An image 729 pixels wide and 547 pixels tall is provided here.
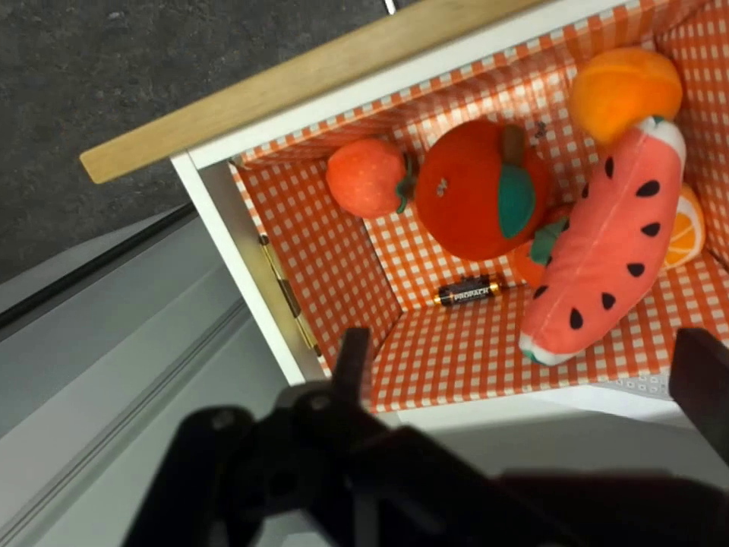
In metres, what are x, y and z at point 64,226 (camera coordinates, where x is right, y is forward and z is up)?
(-0.787, 1.546, 0.125)

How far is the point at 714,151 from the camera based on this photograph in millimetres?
273

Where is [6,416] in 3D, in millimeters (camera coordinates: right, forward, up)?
(-219, 363, -88)

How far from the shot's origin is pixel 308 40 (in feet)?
3.623

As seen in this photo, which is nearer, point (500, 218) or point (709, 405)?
point (709, 405)

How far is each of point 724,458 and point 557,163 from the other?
0.254m

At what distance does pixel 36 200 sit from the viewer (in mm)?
1538

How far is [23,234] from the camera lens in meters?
1.611

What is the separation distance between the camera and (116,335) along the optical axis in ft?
1.437

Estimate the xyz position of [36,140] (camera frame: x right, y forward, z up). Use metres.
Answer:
(-0.803, 1.448, 0.329)

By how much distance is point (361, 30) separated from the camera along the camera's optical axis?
24.1 centimetres

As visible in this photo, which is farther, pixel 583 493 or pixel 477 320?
pixel 477 320

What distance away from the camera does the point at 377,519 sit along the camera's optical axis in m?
0.097

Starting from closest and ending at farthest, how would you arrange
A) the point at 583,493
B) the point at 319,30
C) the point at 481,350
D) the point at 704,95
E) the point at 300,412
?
the point at 583,493
the point at 300,412
the point at 704,95
the point at 481,350
the point at 319,30

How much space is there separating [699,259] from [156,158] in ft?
1.036

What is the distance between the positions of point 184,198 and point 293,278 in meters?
1.110

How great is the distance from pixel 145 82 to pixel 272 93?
114.9cm

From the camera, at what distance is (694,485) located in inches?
3.56

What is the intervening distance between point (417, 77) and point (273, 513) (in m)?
0.212

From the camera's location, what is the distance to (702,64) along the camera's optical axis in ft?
0.846

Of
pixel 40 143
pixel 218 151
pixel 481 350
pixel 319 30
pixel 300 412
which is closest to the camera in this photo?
pixel 300 412

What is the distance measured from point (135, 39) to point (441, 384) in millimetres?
1183

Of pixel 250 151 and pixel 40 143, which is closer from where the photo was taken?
pixel 250 151
